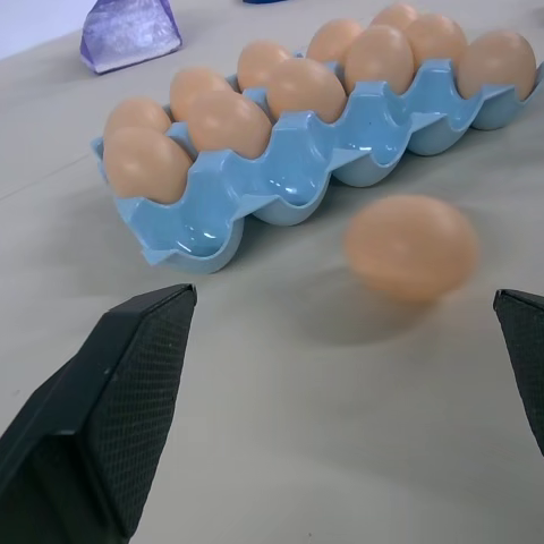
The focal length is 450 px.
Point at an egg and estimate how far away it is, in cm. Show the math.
Position in the image: (145, 164)
Edges: (142, 196), (151, 130)
Size in pixels = √((151 - 142)² + (196 - 130)²) = 67 px
True size ≈ 3.3 cm
Depth = focal length · true size / size in pixels = 450 · 3.3 / 67 = 22.2 cm
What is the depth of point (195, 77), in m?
0.249
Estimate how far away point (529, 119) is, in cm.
26.9
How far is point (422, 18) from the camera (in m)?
0.267
